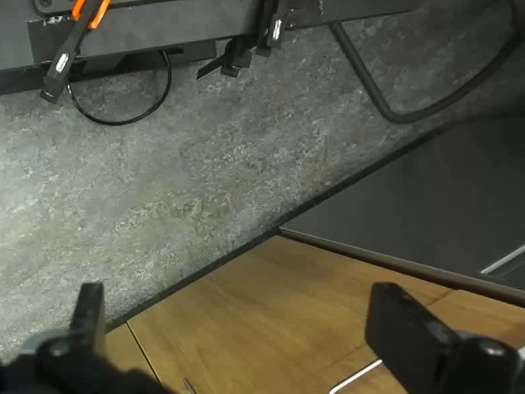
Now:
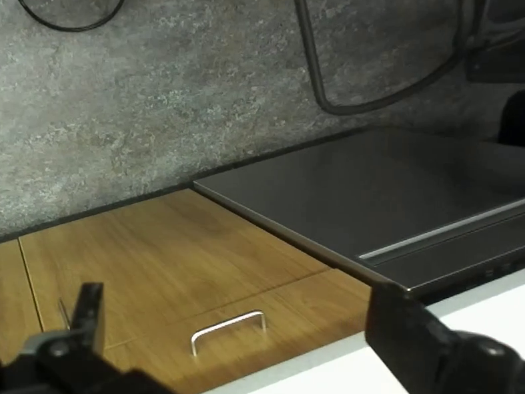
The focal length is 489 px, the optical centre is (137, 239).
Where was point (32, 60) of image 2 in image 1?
[102, 157]
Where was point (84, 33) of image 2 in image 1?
[142, 121]
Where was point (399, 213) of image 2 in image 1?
[511, 214]
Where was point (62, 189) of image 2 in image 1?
[155, 265]
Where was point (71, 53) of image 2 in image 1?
[134, 141]
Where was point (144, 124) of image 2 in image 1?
[216, 185]
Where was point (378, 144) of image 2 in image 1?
[463, 142]
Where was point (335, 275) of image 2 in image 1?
[461, 297]
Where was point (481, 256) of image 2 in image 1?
out of view
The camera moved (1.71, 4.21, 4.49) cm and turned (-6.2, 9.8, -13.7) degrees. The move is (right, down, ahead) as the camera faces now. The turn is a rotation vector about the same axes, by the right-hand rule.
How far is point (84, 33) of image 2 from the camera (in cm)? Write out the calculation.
Same point in image 1: (142, 121)
Lens distortion: small
With the camera's turn undone = (142, 121) rotated by (6.2, -9.8, 13.7) degrees = (93, 57)
Disparity in y = 57 - 33 = 24 px
Pixels from centre = 57 - 239 = -182 px
Depth = (focal length * move down - pixels from centre * move ahead) / disparity = (489 * 4.21 - (-182) * 4.49) / 24 = (2058.69 - (-817.18)) / 24 = 2875.87 / 24 = 119.8 cm
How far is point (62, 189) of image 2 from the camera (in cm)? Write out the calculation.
Same point in image 1: (155, 265)
Lens distortion: small
With the camera's turn undone = (155, 265) rotated by (6.2, -9.8, 13.7) degrees = (71, 206)
Disparity in y = 206 - 189 = 17 px
Pixels from centre = 206 - 239 = -33 px
Depth = (focal length * move down - pixels from centre * move ahead) / disparity = (489 * 4.21 - (-33) * 4.49) / 17 = (2058.69 - (-148.17)) / 17 = 2206.86 / 17 = 129.8 cm
